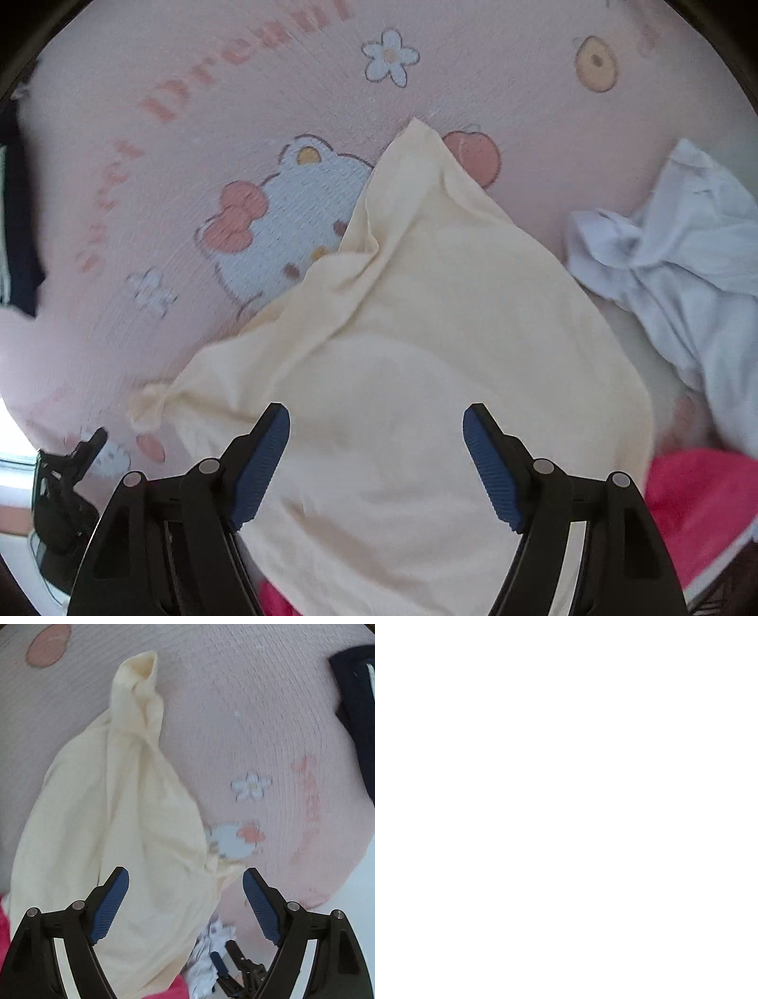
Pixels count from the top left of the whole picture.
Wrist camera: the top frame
the spot at pixel x=557, y=401 depth estimate = 7 in
camera depth of the orange bow at x=237, y=217 = 9 in
distance from the orange bow at x=237, y=217 to the spot at pixel x=611, y=343 = 13 in
